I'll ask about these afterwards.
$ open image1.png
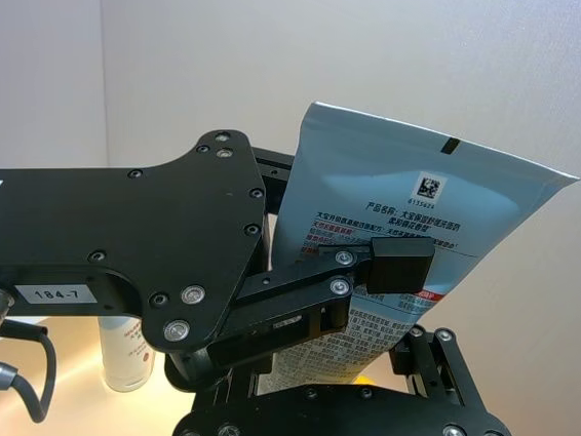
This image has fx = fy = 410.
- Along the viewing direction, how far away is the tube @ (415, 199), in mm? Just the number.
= 108
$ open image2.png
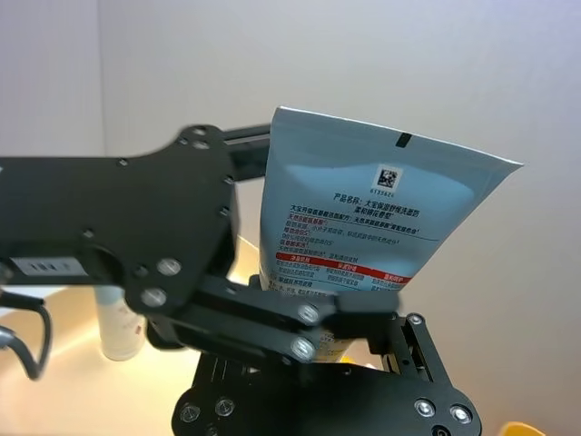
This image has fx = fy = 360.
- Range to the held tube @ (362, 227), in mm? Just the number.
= 124
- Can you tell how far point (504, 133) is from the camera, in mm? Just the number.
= 295
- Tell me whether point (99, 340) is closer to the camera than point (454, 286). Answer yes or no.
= No
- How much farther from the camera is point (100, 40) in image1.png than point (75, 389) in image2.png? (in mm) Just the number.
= 213
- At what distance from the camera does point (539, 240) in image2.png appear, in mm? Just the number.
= 305
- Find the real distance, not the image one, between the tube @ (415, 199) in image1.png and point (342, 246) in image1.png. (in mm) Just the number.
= 26
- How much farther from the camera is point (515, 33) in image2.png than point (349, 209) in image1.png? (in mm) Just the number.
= 153
